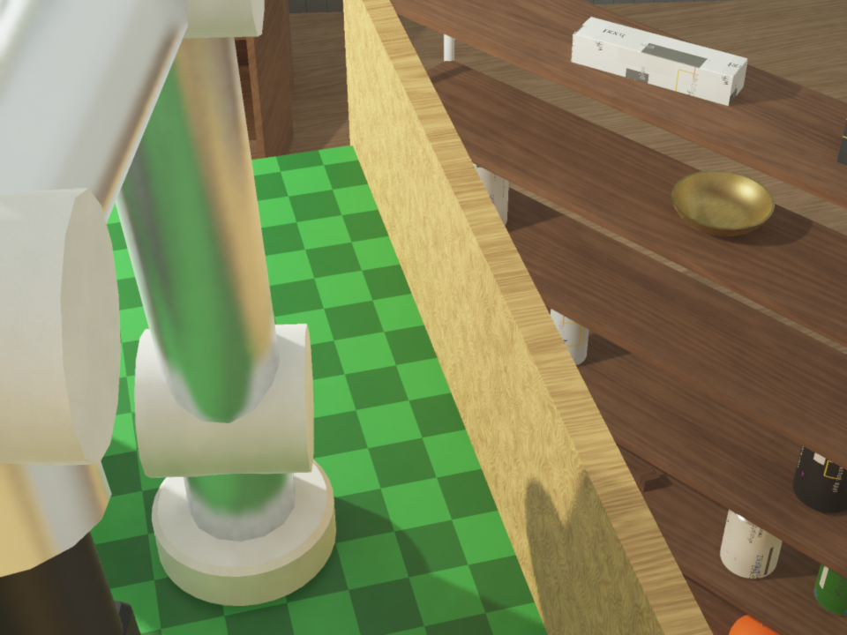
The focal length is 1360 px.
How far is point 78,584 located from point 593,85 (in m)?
1.148

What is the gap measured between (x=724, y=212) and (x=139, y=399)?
3.298 ft

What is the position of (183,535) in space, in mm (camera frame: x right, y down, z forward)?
(-142, 129, 802)

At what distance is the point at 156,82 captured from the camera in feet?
1.542

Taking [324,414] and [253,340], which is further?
[324,414]

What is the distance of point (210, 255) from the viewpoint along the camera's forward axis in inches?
24.36

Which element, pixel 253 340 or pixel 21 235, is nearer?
pixel 21 235

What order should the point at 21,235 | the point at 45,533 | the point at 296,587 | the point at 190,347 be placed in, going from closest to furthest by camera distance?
the point at 21,235 < the point at 45,533 < the point at 190,347 < the point at 296,587

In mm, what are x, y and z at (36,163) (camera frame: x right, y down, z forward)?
(-118, -47, 414)

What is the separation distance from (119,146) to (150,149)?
0.379ft

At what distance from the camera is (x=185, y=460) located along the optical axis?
740 millimetres

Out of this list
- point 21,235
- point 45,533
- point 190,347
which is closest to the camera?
point 21,235

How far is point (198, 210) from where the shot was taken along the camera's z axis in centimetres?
59.3

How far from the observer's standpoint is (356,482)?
881 mm

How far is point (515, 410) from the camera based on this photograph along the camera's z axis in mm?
774

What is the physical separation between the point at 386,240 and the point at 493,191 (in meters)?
0.712

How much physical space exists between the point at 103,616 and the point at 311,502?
14.57 inches

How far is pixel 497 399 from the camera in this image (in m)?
0.814

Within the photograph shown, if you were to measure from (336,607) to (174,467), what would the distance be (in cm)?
13.7

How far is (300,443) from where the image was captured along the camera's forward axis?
2.413 ft

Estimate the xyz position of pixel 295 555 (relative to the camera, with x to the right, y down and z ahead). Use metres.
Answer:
(-0.075, 0.139, 0.794)

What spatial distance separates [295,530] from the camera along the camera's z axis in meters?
0.805

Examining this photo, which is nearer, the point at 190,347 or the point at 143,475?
the point at 190,347
